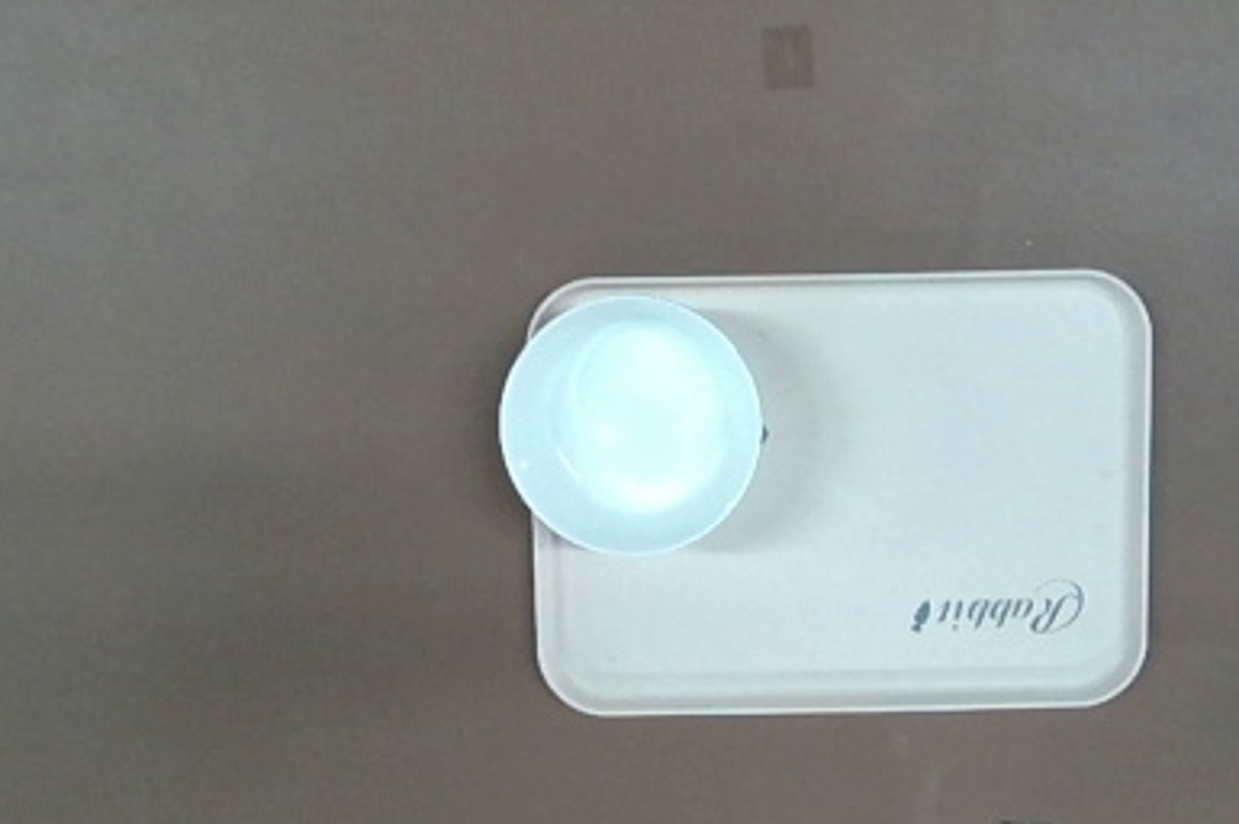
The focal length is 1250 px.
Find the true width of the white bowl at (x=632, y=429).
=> 11.9cm
